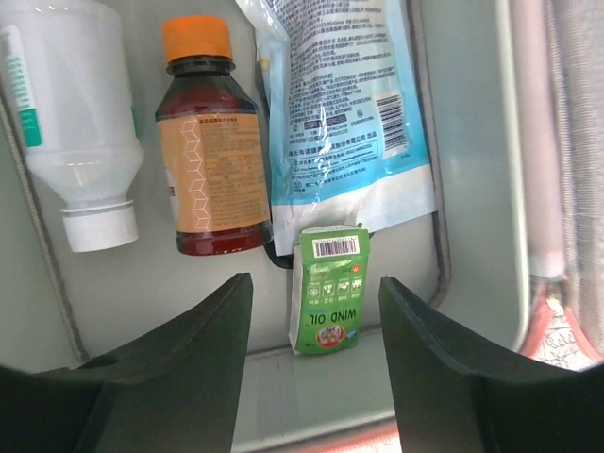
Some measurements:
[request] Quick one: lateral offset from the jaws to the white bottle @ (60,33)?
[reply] 9.8cm left
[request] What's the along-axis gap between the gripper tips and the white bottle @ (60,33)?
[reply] 7.4cm
